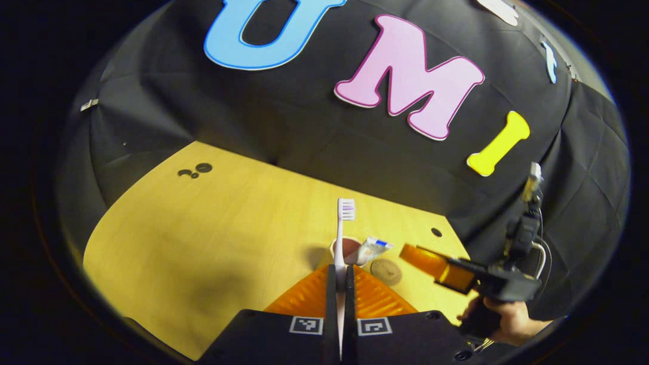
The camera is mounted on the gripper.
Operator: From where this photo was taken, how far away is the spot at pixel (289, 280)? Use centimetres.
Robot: About 32.0 cm from the camera.
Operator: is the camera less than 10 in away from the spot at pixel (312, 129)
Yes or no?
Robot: no
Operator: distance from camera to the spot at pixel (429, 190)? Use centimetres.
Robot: The camera is 62.1 cm from the spot at pixel (429, 190).
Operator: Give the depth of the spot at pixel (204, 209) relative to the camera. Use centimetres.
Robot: I'd say 38.7 cm.
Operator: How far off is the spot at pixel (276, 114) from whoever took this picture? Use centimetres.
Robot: About 47.3 cm from the camera.
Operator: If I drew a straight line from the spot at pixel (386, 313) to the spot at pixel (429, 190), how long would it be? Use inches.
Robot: About 25.8 in, straight-line.
